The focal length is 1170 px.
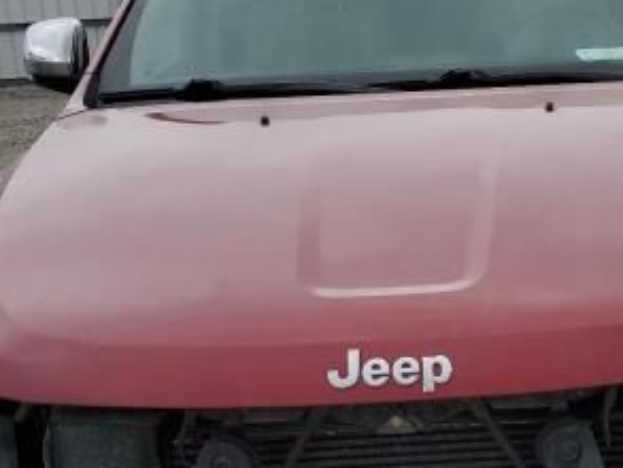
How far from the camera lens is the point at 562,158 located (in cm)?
209

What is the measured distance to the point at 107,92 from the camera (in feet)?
9.74

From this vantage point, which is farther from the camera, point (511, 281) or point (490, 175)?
point (490, 175)

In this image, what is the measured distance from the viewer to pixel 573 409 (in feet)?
5.86

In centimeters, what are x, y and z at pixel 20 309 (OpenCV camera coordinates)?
(-44, 12, 186)

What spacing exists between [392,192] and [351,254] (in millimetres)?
228

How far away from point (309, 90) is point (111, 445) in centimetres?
115

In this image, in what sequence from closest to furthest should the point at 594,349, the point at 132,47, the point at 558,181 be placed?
the point at 594,349
the point at 558,181
the point at 132,47

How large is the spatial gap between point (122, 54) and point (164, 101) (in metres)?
0.35

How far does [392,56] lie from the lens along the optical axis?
2.86 metres

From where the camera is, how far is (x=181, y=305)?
177 centimetres

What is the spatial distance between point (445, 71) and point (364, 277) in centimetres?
113

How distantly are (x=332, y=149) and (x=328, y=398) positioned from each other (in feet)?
2.38

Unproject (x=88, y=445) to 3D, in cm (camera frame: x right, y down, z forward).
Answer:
(-35, 33, 187)

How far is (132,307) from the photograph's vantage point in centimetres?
179

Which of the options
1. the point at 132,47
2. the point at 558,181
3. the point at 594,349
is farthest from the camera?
the point at 132,47

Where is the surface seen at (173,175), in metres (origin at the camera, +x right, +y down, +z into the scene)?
(-0.25, -0.11, 2.24)

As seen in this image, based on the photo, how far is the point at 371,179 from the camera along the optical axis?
2065mm

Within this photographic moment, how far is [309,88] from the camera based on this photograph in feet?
9.03

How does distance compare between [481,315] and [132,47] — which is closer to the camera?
[481,315]

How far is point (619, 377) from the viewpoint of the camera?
1.61 m

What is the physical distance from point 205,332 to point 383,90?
1.14m

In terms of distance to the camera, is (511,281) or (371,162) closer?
(511,281)
